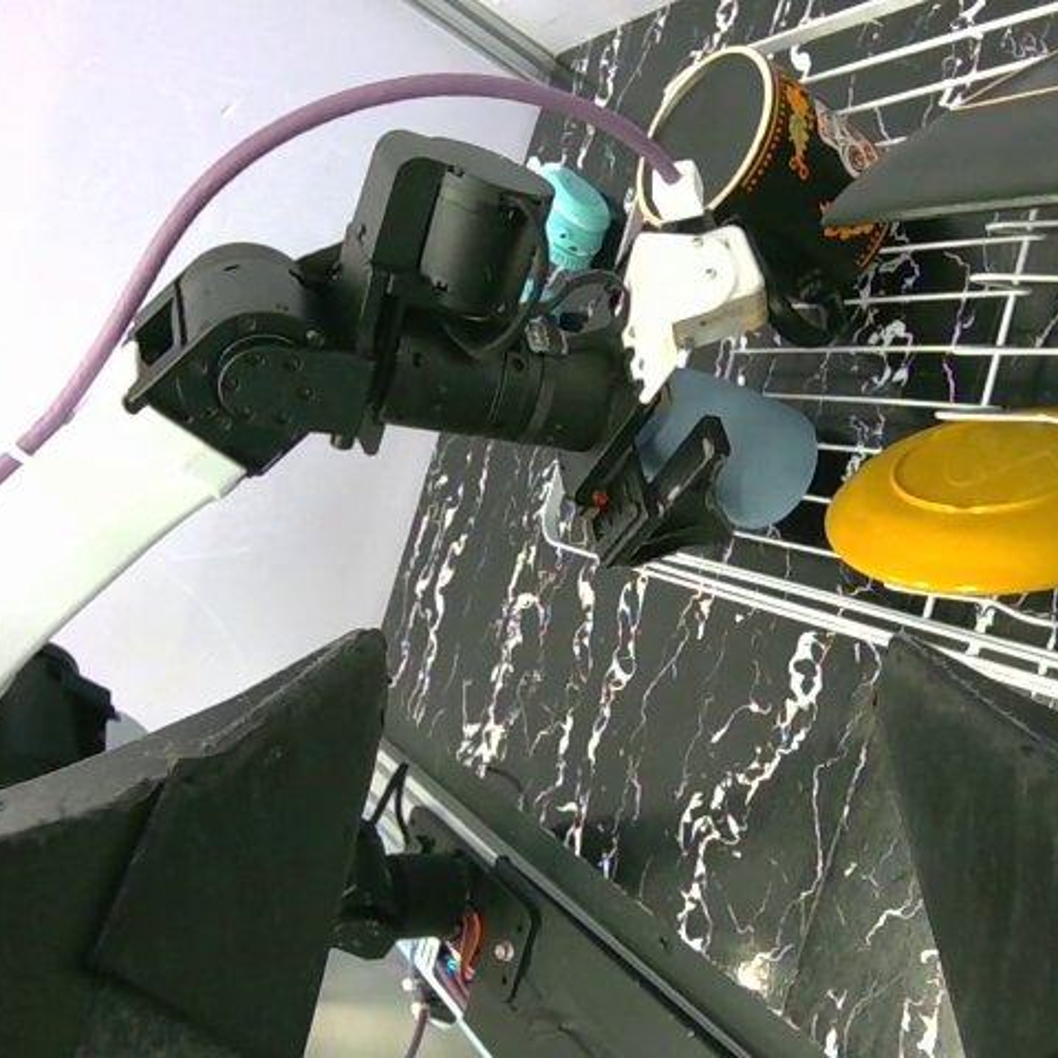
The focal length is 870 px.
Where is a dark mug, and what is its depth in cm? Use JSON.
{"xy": [772, 153], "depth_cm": 43.0}
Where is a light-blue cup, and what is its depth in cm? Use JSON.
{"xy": [763, 483], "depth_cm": 48.5}
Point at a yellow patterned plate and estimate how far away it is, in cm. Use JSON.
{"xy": [973, 508], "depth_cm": 32.9}
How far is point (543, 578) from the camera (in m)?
0.72
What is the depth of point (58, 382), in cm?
71.5
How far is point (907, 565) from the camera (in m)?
0.33
